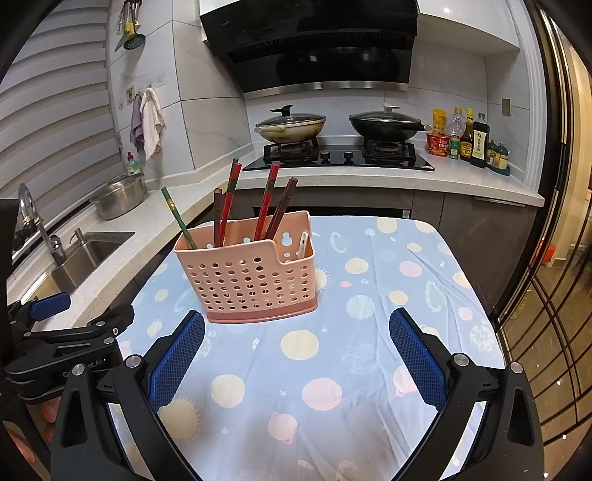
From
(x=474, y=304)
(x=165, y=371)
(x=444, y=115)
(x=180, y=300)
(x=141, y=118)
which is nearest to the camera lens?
(x=165, y=371)

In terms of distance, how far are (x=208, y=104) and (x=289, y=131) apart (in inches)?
15.91

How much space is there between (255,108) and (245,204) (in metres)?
0.712

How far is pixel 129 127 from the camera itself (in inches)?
29.37

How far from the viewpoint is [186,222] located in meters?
0.617

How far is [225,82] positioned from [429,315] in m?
1.269

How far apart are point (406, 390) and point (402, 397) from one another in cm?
1.1

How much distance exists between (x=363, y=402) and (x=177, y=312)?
13.24 inches

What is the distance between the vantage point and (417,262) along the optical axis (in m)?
0.415

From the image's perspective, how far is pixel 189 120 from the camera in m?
0.732

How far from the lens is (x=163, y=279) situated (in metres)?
0.445

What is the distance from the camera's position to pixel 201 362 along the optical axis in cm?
28.4

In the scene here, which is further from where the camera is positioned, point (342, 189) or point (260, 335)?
point (342, 189)

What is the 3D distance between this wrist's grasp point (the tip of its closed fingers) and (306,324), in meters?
0.218

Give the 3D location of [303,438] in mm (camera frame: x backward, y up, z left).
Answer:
(-193, -213, -7)

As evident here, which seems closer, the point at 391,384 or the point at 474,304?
the point at 391,384

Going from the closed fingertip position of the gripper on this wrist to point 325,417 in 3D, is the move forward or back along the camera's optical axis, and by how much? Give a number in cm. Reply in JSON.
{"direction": "forward", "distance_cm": 8.3}

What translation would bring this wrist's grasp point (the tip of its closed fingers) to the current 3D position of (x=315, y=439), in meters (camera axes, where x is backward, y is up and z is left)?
(-0.061, -0.177, -0.019)

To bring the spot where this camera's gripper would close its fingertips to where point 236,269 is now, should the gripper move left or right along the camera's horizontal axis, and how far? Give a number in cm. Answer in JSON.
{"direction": "left", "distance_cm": 7.9}

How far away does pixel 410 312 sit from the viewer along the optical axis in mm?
321

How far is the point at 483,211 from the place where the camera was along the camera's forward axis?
637mm

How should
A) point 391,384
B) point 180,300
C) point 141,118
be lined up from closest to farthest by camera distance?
point 391,384, point 180,300, point 141,118

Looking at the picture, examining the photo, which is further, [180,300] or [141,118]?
[141,118]

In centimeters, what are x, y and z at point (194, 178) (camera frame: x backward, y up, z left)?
(-83.1, 28.3, 41.7)

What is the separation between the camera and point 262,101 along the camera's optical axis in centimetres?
111.7

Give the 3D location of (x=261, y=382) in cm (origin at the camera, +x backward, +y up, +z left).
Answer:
(-25.8, -17.3, 4.6)

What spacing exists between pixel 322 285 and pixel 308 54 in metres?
1.053
